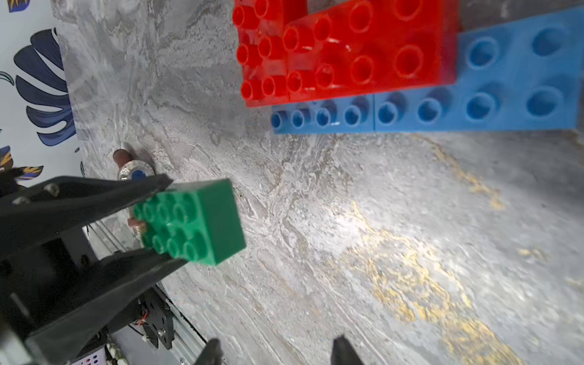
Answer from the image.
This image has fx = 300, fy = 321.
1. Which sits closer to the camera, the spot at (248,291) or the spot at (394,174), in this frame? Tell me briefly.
Going with the spot at (394,174).
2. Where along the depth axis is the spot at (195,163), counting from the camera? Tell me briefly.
About 11 in.
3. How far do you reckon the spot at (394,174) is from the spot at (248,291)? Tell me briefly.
Roughly 7 in.
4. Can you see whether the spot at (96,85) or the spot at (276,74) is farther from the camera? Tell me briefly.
The spot at (96,85) is further away.
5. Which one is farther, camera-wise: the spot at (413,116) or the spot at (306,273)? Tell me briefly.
The spot at (306,273), I'd say.
